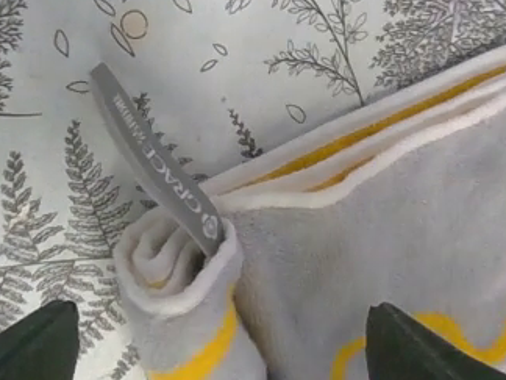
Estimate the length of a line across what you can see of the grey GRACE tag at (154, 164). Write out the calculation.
True size ≈ 5.7 cm
Edges: (90, 81), (218, 247)
Size in pixels = √((218 − 90)² + (247 − 81)²) = 210 px
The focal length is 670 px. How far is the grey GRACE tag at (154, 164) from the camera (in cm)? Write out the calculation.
Distance from the camera = focal length × true size ÷ size in pixels = 670 × 5.7 ÷ 210 = 18.2 cm
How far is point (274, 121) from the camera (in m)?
0.206
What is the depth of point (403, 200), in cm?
22.8
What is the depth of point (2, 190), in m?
0.181
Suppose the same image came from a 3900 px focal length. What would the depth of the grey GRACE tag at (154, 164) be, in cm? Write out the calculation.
Distance from the camera = focal length × true size ÷ size in pixels = 3900 × 5.7 ÷ 210 = 105.9 cm
